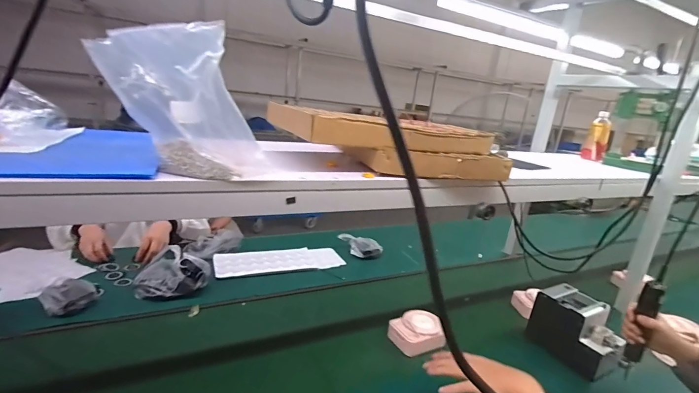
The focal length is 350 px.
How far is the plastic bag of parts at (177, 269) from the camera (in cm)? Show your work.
Endpoints: (132, 284), (211, 266)
Physical size ~ 23.2 cm
Size in the image = sqrt((211 - 132)**2 + (284 - 266)**2) = 81 px
Distance = focal length * physical size / size in the image = 350 * 23.2 / 81 = 100.2 cm
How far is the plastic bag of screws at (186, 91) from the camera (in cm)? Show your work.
Endpoints: (151, 25), (198, 178)
Physical size ~ 22.0 cm
Size in the image = sqrt((198 - 151)**2 + (178 - 25)**2) = 160 px
Distance = focal length * physical size / size in the image = 350 * 22.0 / 160 = 48.1 cm
